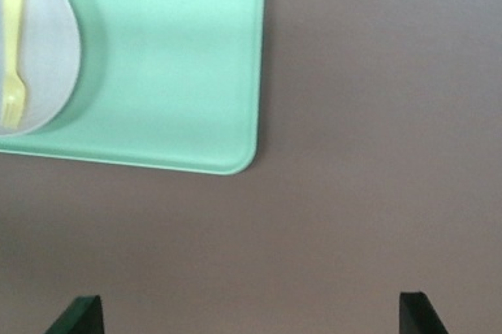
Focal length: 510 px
(1) Which direction in the image should the tray at [178, 39] move to be in line with the gripper? Say right or left.
Solution: right
(2) The plate at [48, 39] stays put; if you carried the tray at [178, 39] there, would you move it right or left across the image?
Solution: left
(3) Does a forward move of 0.1 m take the gripper's fingertips past the tray at [178, 39]?
Solution: nope
(4) Does pushing the gripper 0.6 m ahead make its fingertips undershoot the plate at [48, 39]?
Solution: nope
